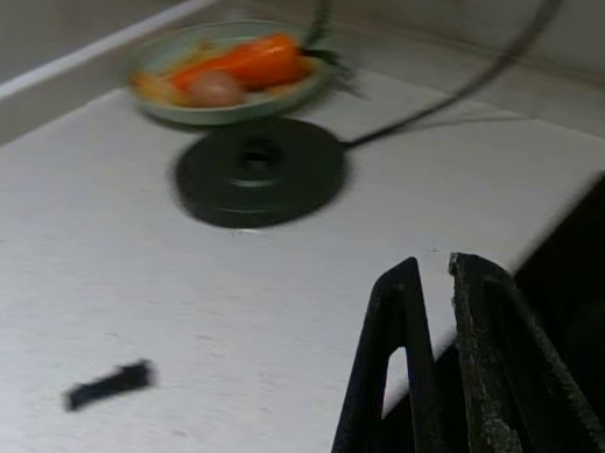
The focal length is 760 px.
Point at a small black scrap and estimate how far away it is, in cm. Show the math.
Position in the image: (134, 375)
Edges: (65, 399), (151, 371)
Span in pixels = sqrt((151 - 65)**2 + (399 - 371)**2) = 90 px
Physical span ~ 4.9 cm
Distance from the camera = focal length * physical span / span in pixels = 760 * 4.9 / 90 = 41.4 cm
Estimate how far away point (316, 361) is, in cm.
43.9
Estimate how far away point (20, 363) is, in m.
0.447
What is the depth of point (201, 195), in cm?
55.5
